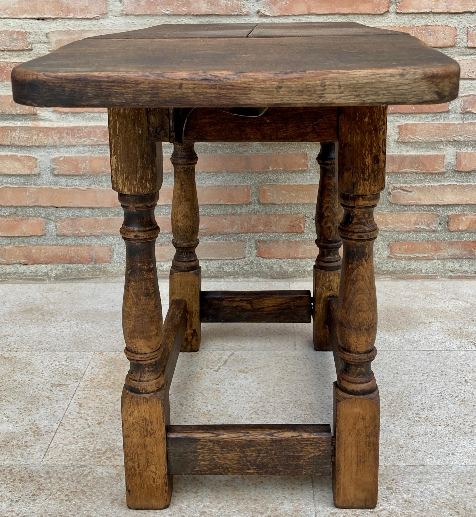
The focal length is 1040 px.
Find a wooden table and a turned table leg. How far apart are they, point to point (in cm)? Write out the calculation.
Wooden table: at (225, 109), depth ≈ 117.2 cm
Turned table leg: at (357, 308), depth ≈ 117.9 cm
Offset across the image ≈ 27.0 cm
Depth offset = 117.9 − 117.2 = 0.7 cm
Straight-line distance = √(offset across the image² + depth offset²) = √(27.0² + 0.7²) = 27.0 cm
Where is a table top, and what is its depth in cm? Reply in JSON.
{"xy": [238, 69], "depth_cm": 99.1}
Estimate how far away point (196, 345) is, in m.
1.612
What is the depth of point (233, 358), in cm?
158.8
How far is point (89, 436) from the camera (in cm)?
135.7
